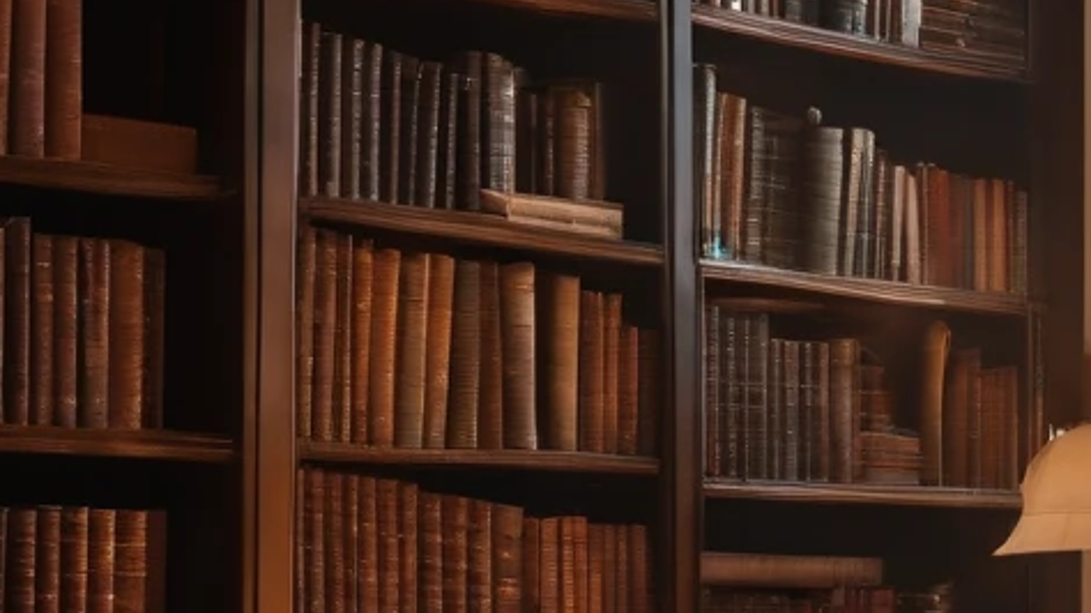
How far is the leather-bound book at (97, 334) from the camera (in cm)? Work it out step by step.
Endpoints: (96, 238), (94, 429)
Real span ≈ 27.2 cm
Span in pixels = √((96 − 94)² + (429 − 238)²) = 191 px
Focal length ≈ 2500 px
Distance from the camera = focal length × real span ÷ span in pixels = 2500 × 27.2 ÷ 191 = 356.0 cm
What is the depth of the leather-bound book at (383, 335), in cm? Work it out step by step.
Endpoints: (387, 249), (381, 445)
Real span ≈ 30.3 cm
Span in pixels = √((387 − 381)² + (445 − 249)²) = 196 px
Distance from the camera = focal length × real span ÷ span in pixels = 2500 × 30.3 ÷ 196 = 386.5 cm
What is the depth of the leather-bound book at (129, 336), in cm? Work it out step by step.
Endpoints: (131, 244), (125, 430)
Real span ≈ 26.8 cm
Span in pixels = √((131 − 125)² + (430 − 244)²) = 186 px
Distance from the camera = focal length × real span ÷ span in pixels = 2500 × 26.8 ÷ 186 = 360.2 cm
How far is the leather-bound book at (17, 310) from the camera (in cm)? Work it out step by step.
Endpoints: (18, 218), (18, 426)
Real span ≈ 28.9 cm
Span in pixels = 426 − 218 = 208 px
Distance from the camera = focal length × real span ÷ span in pixels = 2500 × 28.9 ÷ 208 = 347.4 cm
